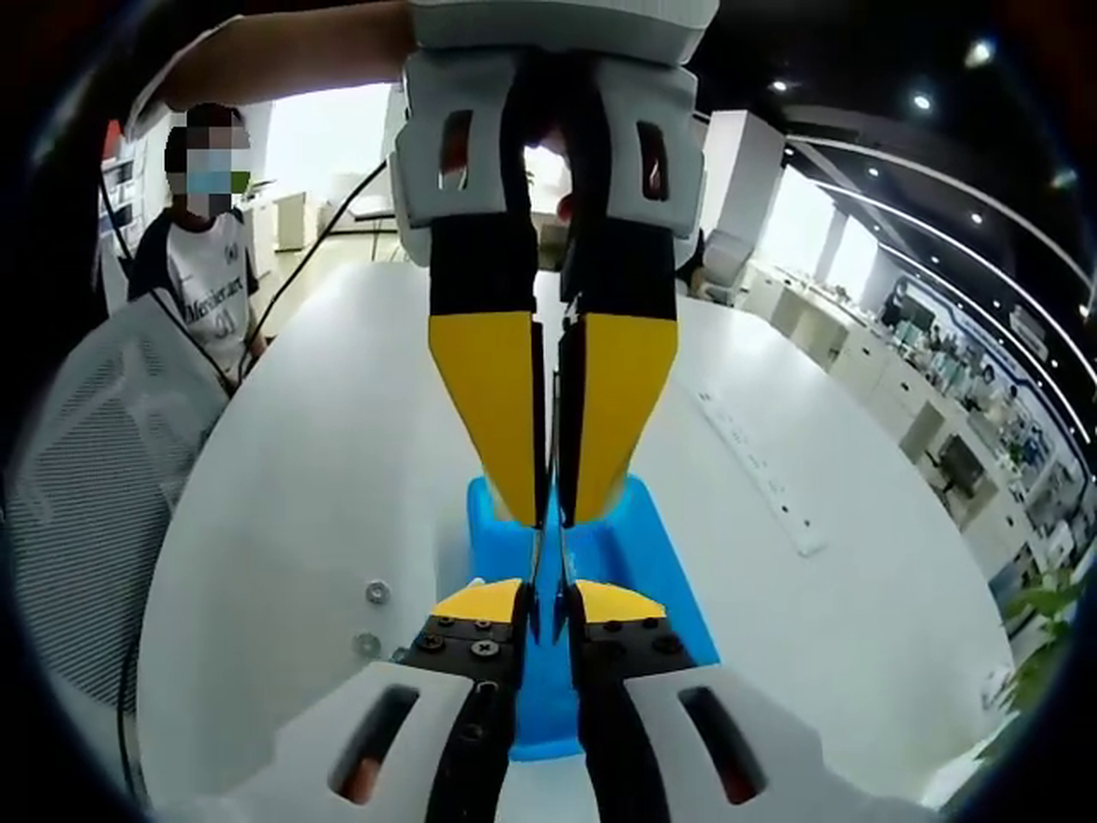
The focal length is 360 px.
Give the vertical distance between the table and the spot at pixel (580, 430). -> 17.8 cm.
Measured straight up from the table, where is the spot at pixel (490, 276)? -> 20.3 cm.
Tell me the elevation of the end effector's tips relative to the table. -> 10.2 cm.
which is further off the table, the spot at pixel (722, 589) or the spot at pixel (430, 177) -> The spot at pixel (430, 177).
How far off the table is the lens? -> 22.4 cm.
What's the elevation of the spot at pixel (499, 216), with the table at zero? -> 21.4 cm.
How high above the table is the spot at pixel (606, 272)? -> 20.7 cm.
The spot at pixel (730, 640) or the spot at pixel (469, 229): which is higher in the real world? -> The spot at pixel (469, 229).
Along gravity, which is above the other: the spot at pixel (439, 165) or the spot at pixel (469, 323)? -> The spot at pixel (439, 165).
